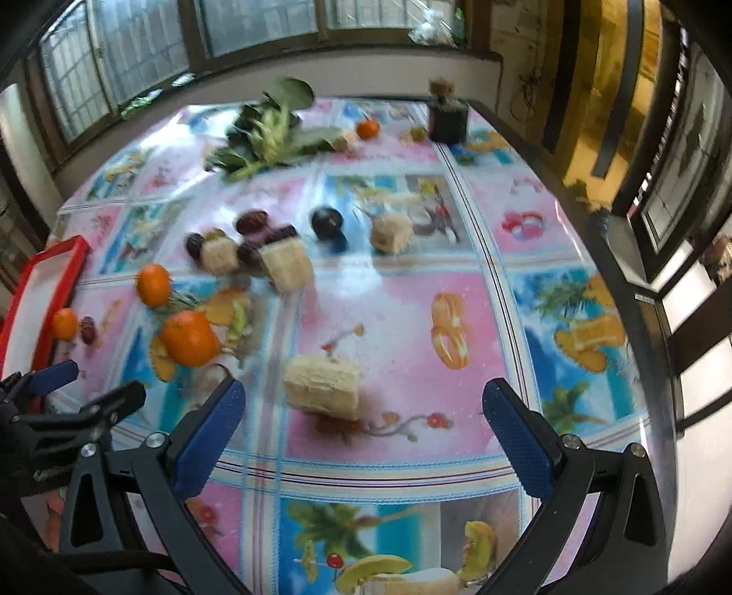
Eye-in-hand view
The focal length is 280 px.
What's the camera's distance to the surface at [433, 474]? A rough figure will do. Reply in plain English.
That's 0.11 meters.

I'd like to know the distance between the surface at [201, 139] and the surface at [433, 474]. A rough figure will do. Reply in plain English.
About 0.50 meters apart.

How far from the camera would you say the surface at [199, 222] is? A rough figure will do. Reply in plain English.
Somewhere near 0.24 meters.

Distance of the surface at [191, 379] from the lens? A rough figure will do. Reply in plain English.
It's about 0.15 meters away.

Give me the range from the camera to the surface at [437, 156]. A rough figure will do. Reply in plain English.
It's roughly 0.29 meters from the lens.

